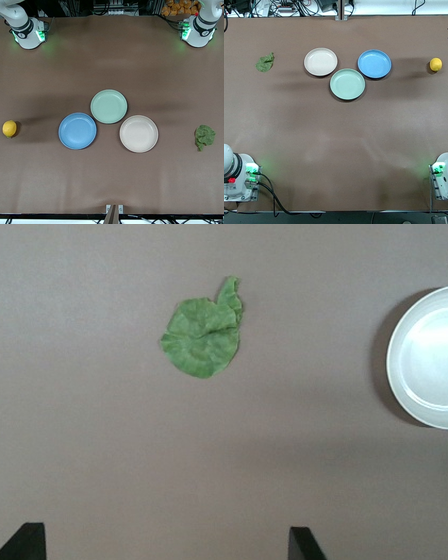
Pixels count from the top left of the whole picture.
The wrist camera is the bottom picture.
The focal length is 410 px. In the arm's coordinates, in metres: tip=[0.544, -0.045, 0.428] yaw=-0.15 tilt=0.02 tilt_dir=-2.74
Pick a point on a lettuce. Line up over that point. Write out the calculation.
Lettuce: pixel (203, 332)
Spot straight below the gripper: (193, 404)
Offset right in the image: about 0.017 m
Offset up in the image: about 0.101 m
Image right, in the arm's axes = (cos(yaw), sin(yaw)) = (cos(-0.15), sin(-0.15)) = (0.989, -0.149)
Image up, in the arm's axes = (-sin(yaw), cos(yaw)) = (0.149, 0.989)
Move = offset right * image right + offset up * image up = 0.017 * (0.989, -0.149) + 0.101 * (0.149, 0.989) = (0.032, 0.097) m
Target = tip + move = (0.544, -0.045) + (0.032, 0.097) = (0.576, 0.052) m
Length of the move = sqrt(0.032^2 + 0.097^2) = 0.102 m
Already lined up (within 0.02 m)? 0.102 >= 0.02, so no
